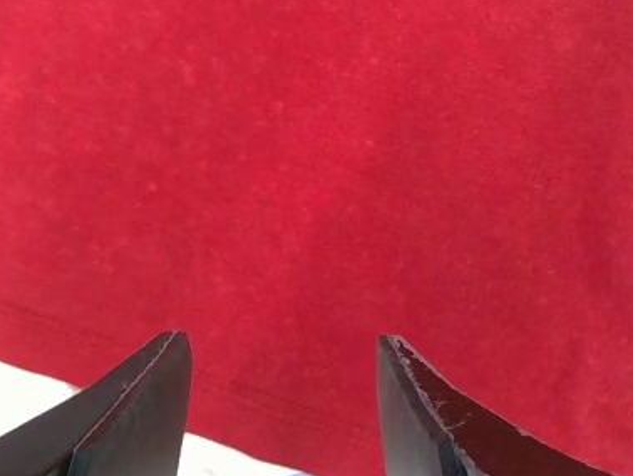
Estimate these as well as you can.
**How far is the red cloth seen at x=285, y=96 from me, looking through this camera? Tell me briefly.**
Close to 0.218 m.

